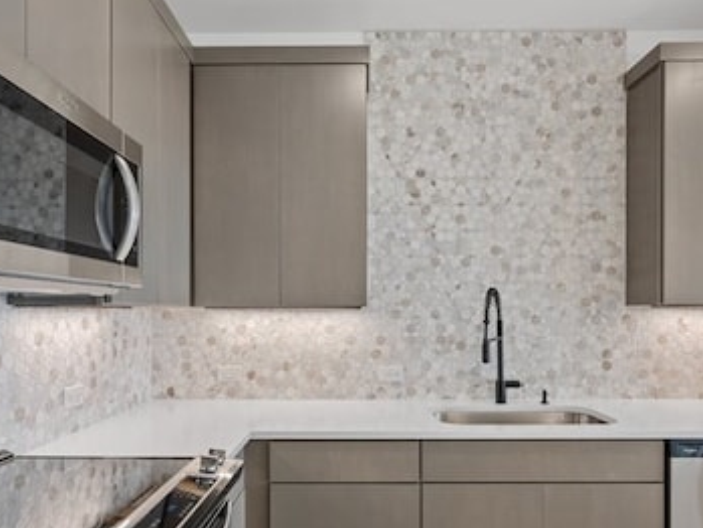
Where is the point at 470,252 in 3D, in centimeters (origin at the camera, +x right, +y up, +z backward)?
(50, 4, -359)

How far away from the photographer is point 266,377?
3.57 metres

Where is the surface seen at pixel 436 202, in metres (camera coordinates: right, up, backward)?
(0.36, 0.26, -3.61)

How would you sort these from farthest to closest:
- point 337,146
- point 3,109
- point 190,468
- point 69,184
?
point 337,146, point 190,468, point 69,184, point 3,109

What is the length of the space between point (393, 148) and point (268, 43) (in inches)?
26.9

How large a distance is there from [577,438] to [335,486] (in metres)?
0.84

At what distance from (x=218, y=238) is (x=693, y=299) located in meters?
1.82

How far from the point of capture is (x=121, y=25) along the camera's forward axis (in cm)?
239

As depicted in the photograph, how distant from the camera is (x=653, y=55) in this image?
3.30 metres

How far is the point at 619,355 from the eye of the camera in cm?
357

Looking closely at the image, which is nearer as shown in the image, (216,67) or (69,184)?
(69,184)

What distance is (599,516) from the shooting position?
2.85 meters

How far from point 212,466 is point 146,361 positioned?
161 centimetres

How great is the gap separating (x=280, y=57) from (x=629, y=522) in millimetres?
2128

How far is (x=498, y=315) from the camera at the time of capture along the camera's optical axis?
11.3ft

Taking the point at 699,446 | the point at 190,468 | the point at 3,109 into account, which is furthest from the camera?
the point at 699,446

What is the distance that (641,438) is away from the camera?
2.84 metres

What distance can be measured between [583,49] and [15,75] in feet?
9.01

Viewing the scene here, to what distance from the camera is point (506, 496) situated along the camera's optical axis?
113 inches

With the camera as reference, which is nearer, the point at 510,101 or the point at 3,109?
the point at 3,109

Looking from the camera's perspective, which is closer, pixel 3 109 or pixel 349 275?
pixel 3 109

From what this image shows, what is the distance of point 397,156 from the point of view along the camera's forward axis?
3.62 meters

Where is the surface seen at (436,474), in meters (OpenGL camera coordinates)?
(0.29, -0.72, -2.87)
